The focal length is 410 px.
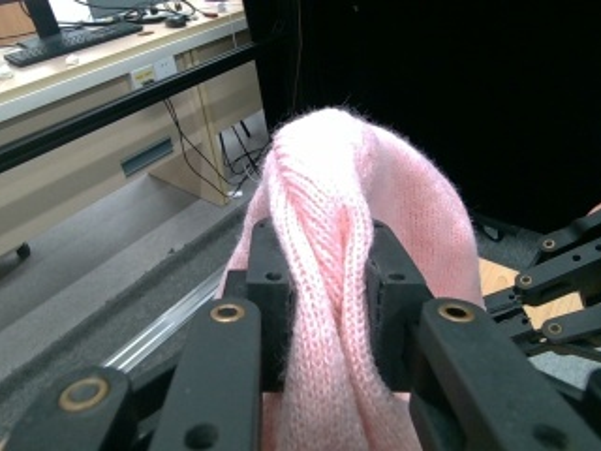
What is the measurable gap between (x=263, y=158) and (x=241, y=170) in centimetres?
14.3

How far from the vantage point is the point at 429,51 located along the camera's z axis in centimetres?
125.0

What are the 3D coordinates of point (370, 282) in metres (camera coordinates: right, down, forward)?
(0.015, 0.012, 0.086)

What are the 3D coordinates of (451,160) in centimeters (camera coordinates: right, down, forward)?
(51.3, -22.1, 142.0)

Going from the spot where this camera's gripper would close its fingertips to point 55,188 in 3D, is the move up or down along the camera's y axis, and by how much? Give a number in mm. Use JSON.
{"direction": "up", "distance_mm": 118}

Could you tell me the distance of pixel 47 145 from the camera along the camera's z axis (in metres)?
0.809

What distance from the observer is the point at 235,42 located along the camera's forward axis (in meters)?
1.541

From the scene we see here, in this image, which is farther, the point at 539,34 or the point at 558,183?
the point at 558,183

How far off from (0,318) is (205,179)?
892 mm

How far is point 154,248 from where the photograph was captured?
5.119 feet

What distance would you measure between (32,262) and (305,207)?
1.805m

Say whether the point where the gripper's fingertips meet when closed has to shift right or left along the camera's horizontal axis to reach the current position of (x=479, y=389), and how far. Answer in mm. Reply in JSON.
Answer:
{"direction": "right", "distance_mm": 21}

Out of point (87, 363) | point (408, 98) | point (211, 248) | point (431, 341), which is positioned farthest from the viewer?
point (211, 248)

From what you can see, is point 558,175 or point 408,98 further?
point 408,98

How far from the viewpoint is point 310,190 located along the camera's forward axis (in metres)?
0.098

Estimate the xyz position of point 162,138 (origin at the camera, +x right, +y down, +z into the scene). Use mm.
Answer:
(-491, -310, 1420)

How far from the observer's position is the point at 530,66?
1.114 m

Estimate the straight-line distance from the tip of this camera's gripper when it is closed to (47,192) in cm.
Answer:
129.2

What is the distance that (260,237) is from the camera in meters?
0.098

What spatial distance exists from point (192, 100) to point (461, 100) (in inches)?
36.00

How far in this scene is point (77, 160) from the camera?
3.948ft

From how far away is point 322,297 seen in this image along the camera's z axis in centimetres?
8.6

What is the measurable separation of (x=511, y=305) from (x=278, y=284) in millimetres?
181

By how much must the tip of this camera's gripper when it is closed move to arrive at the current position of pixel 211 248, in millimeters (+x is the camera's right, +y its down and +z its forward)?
(-344, 82, 1426)

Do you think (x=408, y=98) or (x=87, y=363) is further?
(x=408, y=98)

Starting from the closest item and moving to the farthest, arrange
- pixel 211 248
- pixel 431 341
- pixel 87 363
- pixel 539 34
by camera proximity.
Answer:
pixel 431 341 → pixel 539 34 → pixel 87 363 → pixel 211 248

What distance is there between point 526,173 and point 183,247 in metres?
1.208
